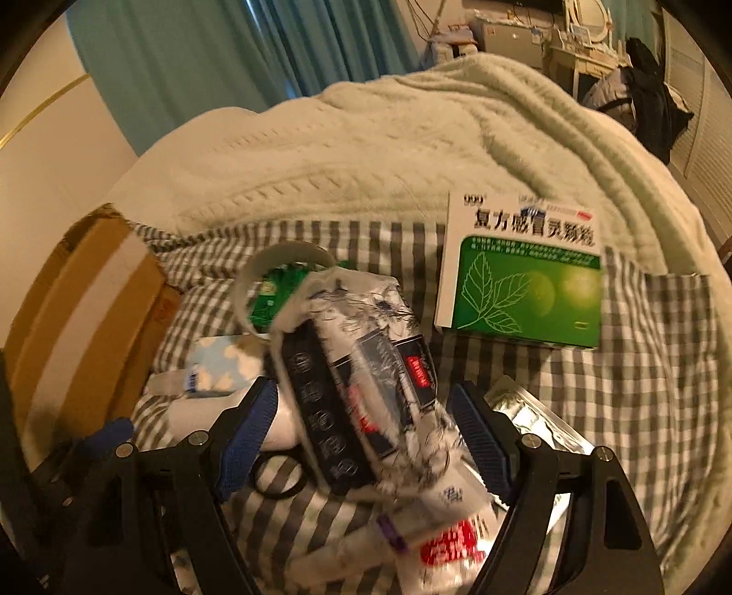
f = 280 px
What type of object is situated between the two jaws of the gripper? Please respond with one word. Packet
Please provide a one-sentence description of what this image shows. A two-jawed gripper is positioned over a shiny black and silver packet on a checkered cloth, surrounded by assorted items including a green and white box, a brown carton and a roll of tape, with a cream blanket and blue-green curtains behind them.
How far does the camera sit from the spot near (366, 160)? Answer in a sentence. The range from the camera to the spot near (366, 160) is 269 millimetres.
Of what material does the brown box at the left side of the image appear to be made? Corrugated cardboard
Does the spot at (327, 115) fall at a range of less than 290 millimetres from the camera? Nope
